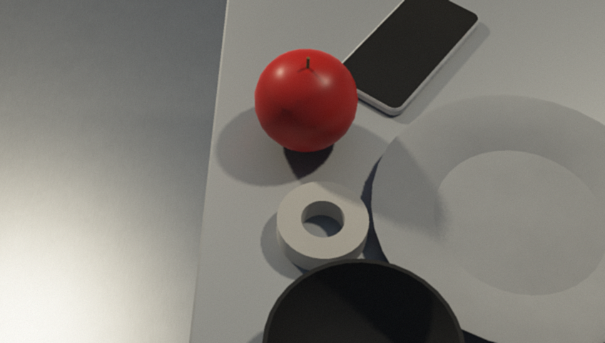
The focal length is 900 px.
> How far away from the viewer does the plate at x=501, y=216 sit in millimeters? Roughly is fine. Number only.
677
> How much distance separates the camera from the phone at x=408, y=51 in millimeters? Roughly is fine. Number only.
769
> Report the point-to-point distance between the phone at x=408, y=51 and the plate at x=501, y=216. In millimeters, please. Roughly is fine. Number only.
174
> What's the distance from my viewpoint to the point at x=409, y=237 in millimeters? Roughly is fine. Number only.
654
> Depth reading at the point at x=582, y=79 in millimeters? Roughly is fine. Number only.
768
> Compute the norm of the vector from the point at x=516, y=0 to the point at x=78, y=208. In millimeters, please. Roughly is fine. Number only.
1132
